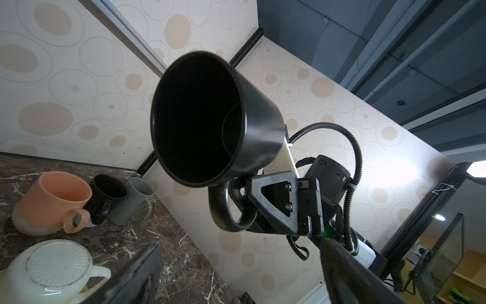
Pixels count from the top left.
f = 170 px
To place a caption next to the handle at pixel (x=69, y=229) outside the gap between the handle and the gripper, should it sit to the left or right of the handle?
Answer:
left
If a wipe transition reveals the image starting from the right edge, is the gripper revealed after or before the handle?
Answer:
before
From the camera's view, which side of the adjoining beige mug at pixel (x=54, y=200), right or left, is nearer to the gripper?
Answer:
right
